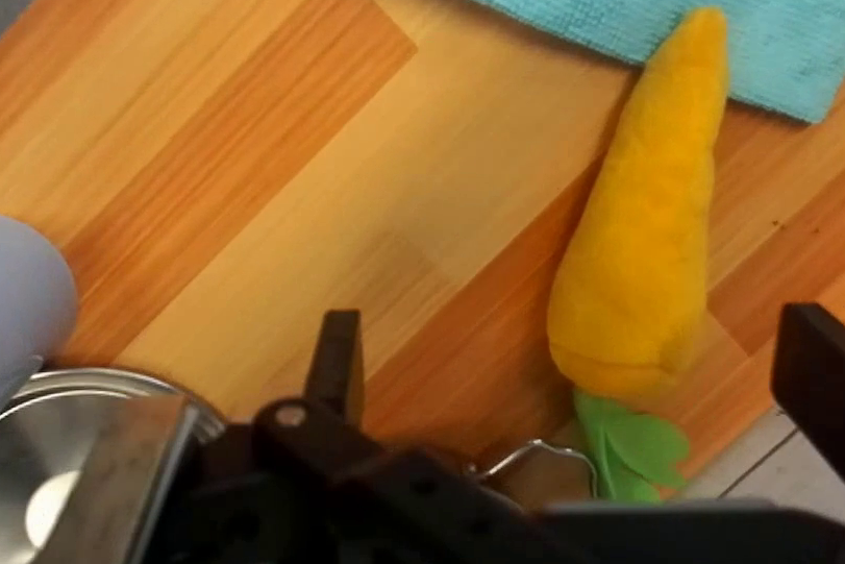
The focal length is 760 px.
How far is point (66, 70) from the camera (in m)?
0.20
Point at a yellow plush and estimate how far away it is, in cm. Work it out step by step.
Location: (630, 282)
Edge pixels: (604, 397), (701, 8)
Apparent size = sqrt((701 - 604)^2 + (397 - 8)^2) = 401 px
True size ≈ 10.6 cm
Distance = focal length * true size / apparent size = 760 * 10.6 / 401 = 20.1 cm
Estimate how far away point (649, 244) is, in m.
0.20
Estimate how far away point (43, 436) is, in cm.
22.4
